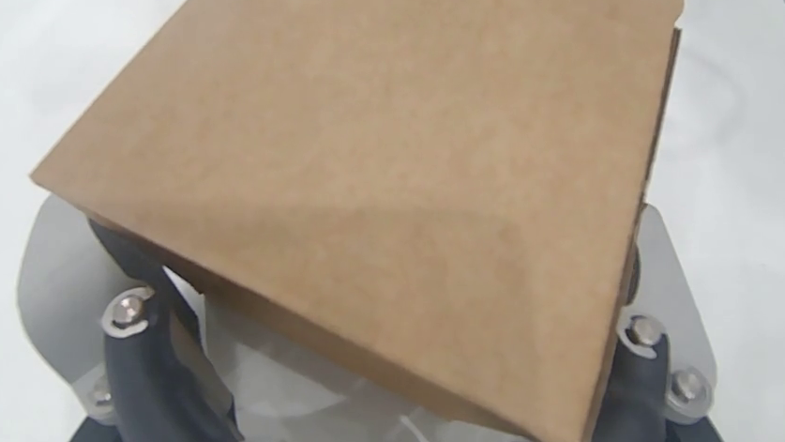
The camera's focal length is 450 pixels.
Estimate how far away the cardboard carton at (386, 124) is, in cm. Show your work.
Real size ≈ 9.9 cm
Endpoints: (155, 35), (637, 221)
Size in pixels = √((637 - 155)² + (221 - 35)²) = 517 px
Distance from the camera = focal length × real size / size in pixels = 450 × 9.9 / 517 = 8.6 cm
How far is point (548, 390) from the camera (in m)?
0.066
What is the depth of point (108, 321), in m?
0.078
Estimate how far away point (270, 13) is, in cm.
9.3
